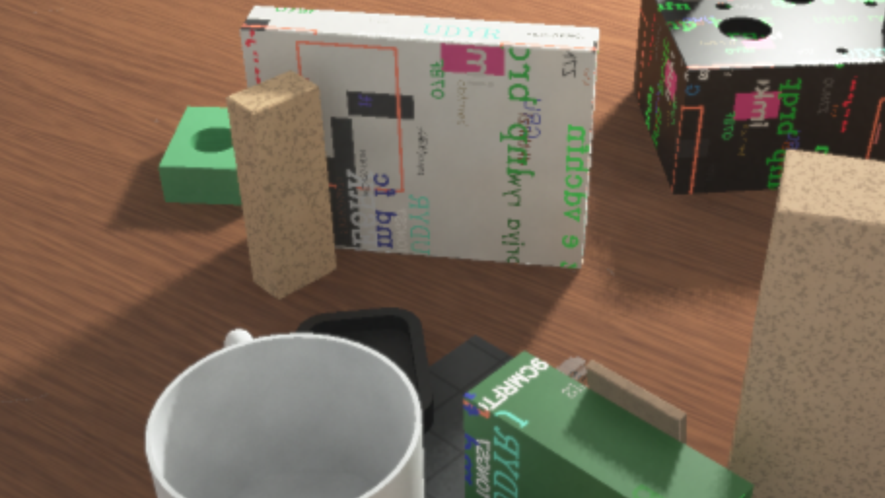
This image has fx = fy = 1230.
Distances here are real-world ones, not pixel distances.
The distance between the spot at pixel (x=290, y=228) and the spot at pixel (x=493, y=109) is 11.0 cm.
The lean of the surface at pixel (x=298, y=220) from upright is 0°.
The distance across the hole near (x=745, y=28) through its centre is 2.9 cm.
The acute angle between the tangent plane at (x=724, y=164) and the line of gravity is 0°.
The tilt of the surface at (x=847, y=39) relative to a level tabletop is 1°.
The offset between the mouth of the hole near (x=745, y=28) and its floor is 0.8 cm.
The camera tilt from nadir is 54°.
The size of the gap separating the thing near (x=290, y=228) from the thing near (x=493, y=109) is 0.5 cm.
